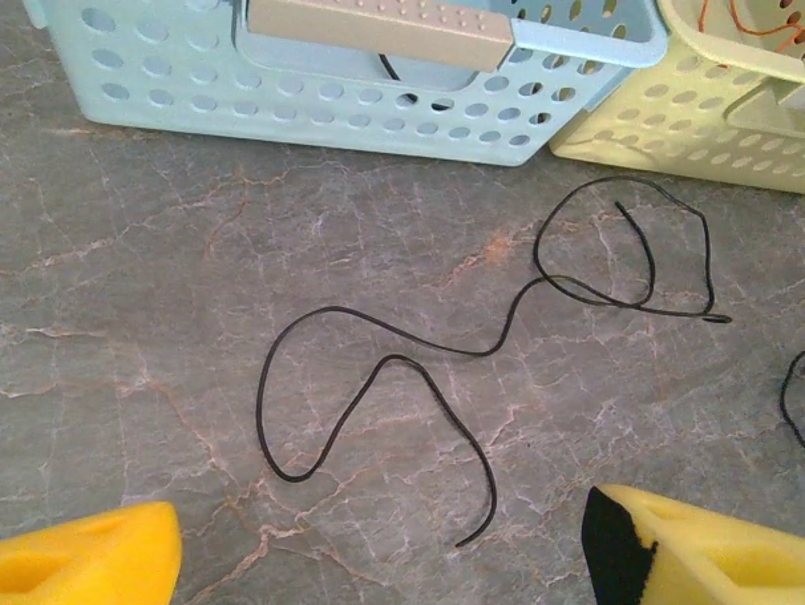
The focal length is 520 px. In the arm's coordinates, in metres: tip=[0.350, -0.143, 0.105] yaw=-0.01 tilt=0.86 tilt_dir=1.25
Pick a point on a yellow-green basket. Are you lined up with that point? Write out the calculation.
Yellow-green basket: at (715, 113)
Spot straight below the gripper: (293, 516)
Error right in the image ≈ 0.166 m
Error up in the image ≈ 0.162 m
Image right, in the arm's axes = (cos(yaw), sin(yaw)) = (cos(-0.01), sin(-0.01)) = (1.000, -0.010)
Image up, in the arm's axes = (-sin(yaw), cos(yaw)) = (0.010, 1.000)
Move = error right · image right + error up · image up = 0.166 · (1.000, -0.010) + 0.162 · (0.010, 1.000) = (0.168, 0.160) m
Goal = tip + move = (0.350, -0.143) + (0.168, 0.160) = (0.518, 0.017) m
Length of the move = √(0.168² + 0.160²) = 0.232 m
Lined up (within 0.02 m)? 0.232 ≥ 0.02, so no
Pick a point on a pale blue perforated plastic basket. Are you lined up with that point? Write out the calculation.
Pale blue perforated plastic basket: at (172, 65)
Spot straight below the gripper: (293, 516)
Error right in the image ≈ -0.053 m
Error up in the image ≈ 0.136 m
Image right, in the arm's axes = (cos(yaw), sin(yaw)) = (cos(-0.01), sin(-0.01)) = (1.000, -0.010)
Image up, in the arm's axes = (-sin(yaw), cos(yaw)) = (0.010, 1.000)
Move = error right · image right + error up · image up = -0.053 · (1.000, -0.010) + 0.136 · (0.010, 1.000) = (-0.052, 0.137) m
Goal = tip + move = (0.350, -0.143) + (-0.052, 0.137) = (0.298, -0.006) m
Length of the move = √((-0.052)² + 0.137²) = 0.147 m
Lined up (within 0.02 m)? 0.147 ≥ 0.02, so no
